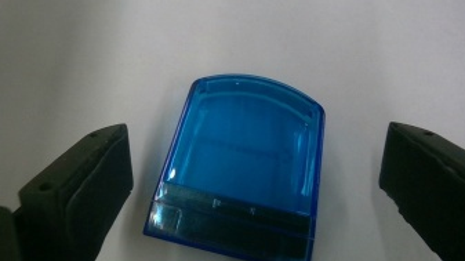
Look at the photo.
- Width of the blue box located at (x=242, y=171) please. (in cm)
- 5.0 centimeters
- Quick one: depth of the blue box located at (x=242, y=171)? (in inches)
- Approximately 3.9 inches.
